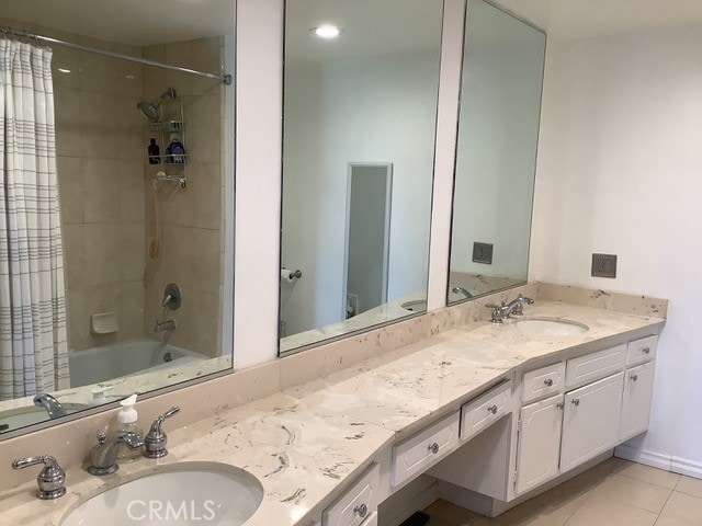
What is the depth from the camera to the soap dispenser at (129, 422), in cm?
133.2
